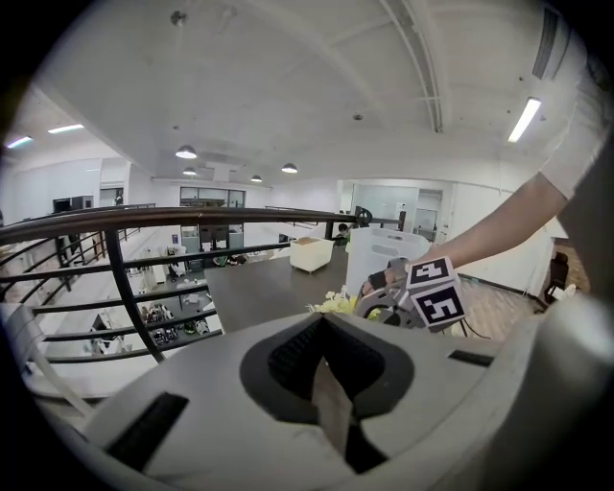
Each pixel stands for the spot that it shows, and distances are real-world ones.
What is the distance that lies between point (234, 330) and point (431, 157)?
14.484 feet

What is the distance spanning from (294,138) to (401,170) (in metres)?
3.428

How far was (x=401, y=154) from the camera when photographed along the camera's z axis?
3155mm

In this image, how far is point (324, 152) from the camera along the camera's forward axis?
449.5 cm

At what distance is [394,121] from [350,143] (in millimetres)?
1473

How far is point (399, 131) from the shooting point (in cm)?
302.2

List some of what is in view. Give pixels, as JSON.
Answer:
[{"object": "round ceiling lamps", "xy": [185, 152]}, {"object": "white ceiling strip lamp", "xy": [525, 120]}]

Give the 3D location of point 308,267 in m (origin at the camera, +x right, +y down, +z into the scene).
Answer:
(-0.044, 0.120, 0.621)

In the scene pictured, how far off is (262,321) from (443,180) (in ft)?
13.863

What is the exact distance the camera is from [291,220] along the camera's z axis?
925mm

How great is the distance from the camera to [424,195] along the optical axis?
14.298 feet

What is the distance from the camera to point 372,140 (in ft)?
11.484

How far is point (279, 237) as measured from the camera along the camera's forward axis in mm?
7250

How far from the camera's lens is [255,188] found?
6159 mm

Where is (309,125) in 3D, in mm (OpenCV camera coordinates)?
(-263, -3226, 3446)

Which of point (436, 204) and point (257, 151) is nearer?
point (436, 204)

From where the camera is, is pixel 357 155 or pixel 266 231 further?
pixel 266 231

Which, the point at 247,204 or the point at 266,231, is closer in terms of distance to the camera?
the point at 247,204
